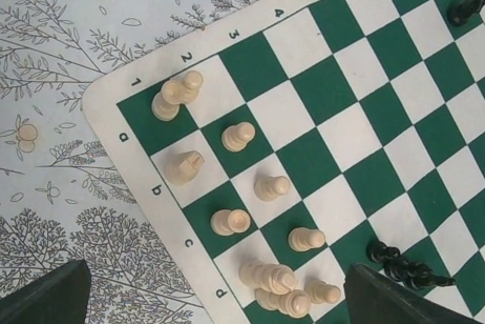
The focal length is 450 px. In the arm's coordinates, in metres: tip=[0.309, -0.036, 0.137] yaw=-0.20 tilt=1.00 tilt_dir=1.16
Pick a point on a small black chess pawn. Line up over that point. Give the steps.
Small black chess pawn: at (460, 13)
Where the gripper would land: (155, 265)
Error right in the picture ≈ 0.228 m
Error up in the picture ≈ 0.193 m
Picture right, in the arm's axes = (cos(yaw), sin(yaw)) = (cos(-0.20), sin(-0.20)) = (0.980, -0.199)
Picture up, in the arm's axes = (-sin(yaw), cos(yaw)) = (0.199, 0.980)
Move = error right × picture right + error up × picture up = 0.228 × (0.980, -0.199) + 0.193 × (0.199, 0.980) = (0.262, 0.144) m
Target = tip + move = (0.309, -0.036) + (0.262, 0.144) = (0.571, 0.108) m
Length of the move = √(0.262² + 0.144²) = 0.299 m
Already lined up (within 0.02 m)? 0.299 ≥ 0.02, so no
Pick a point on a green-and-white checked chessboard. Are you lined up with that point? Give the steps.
Green-and-white checked chessboard: at (385, 97)
Where the gripper would land: (155, 265)
Error right in the picture ≈ 0.166 m
Error up in the picture ≈ 0.122 m
Picture right, in the arm's axes = (cos(yaw), sin(yaw)) = (cos(-0.20), sin(-0.20)) = (0.980, -0.199)
Picture up, in the arm's axes = (-sin(yaw), cos(yaw)) = (0.199, 0.980)
Move = error right × picture right + error up × picture up = 0.166 × (0.980, -0.199) + 0.122 × (0.199, 0.980) = (0.187, 0.087) m
Target = tip + move = (0.309, -0.036) + (0.187, 0.087) = (0.496, 0.051) m
Length of the move = √(0.187² + 0.087²) = 0.206 m
Lined up (within 0.02 m)? 0.206 ≥ 0.02, so no
